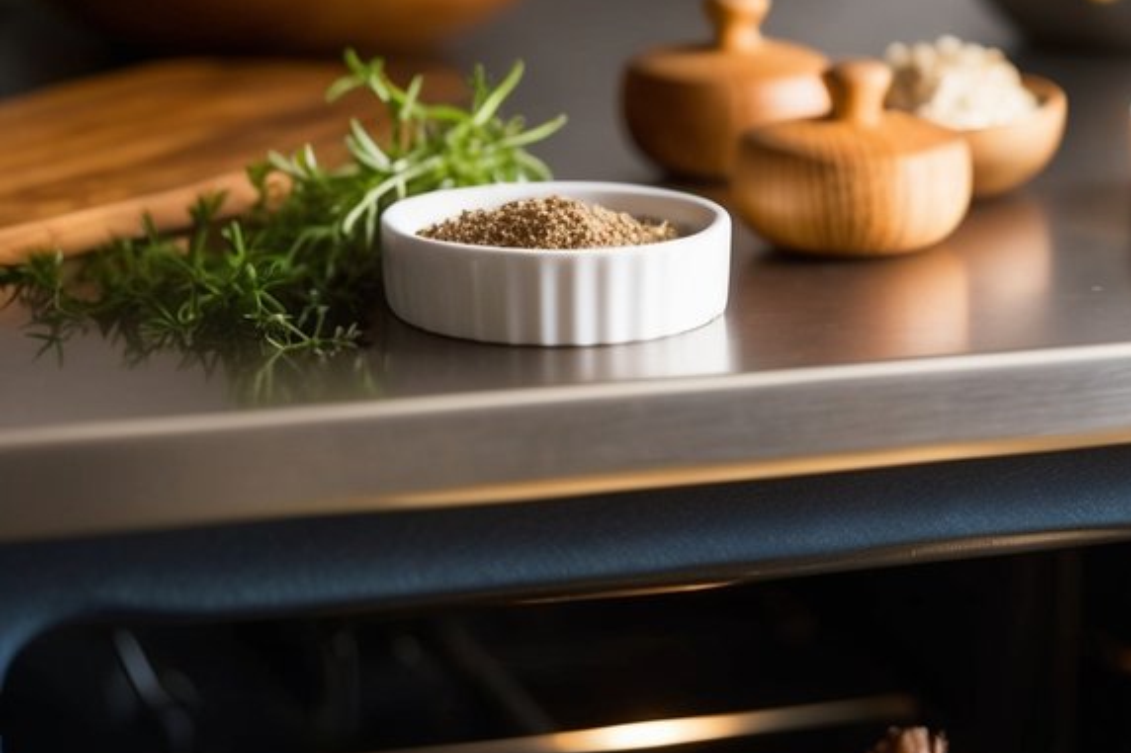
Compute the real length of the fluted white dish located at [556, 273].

0.3 feet

